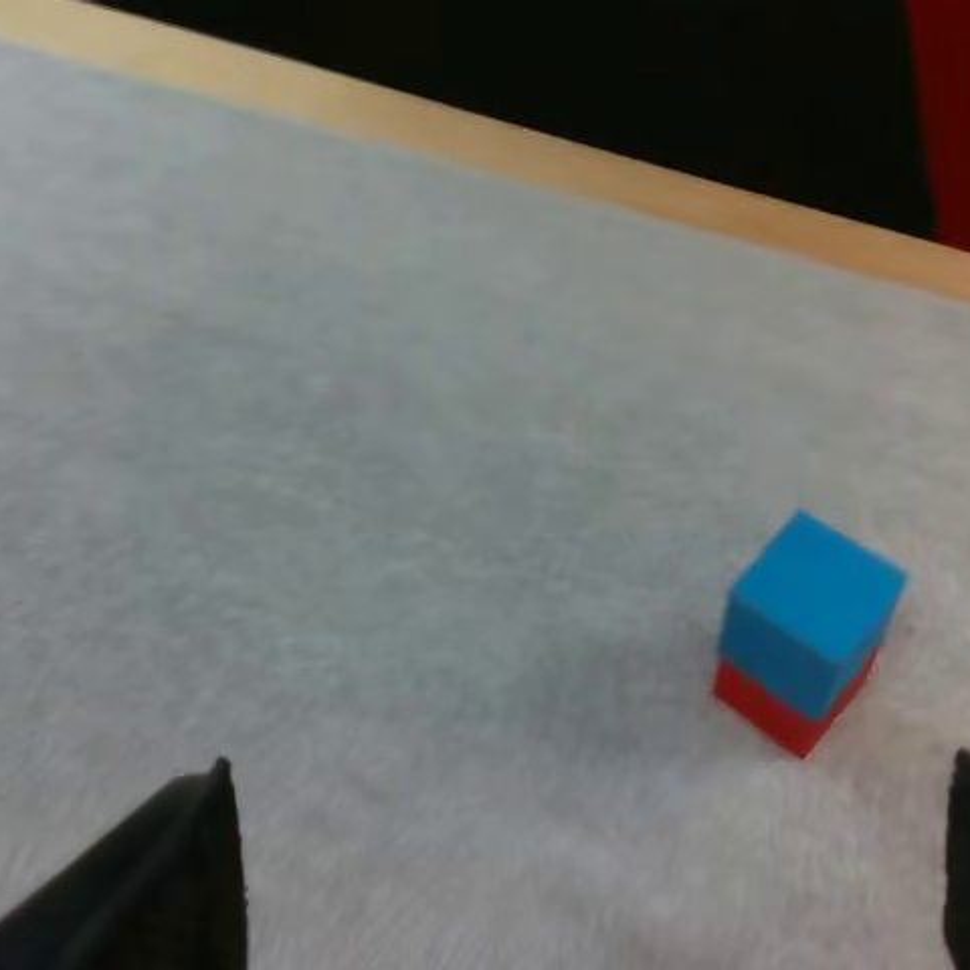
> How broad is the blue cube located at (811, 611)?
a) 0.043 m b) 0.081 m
a
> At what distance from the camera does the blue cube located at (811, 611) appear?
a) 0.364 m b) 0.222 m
a
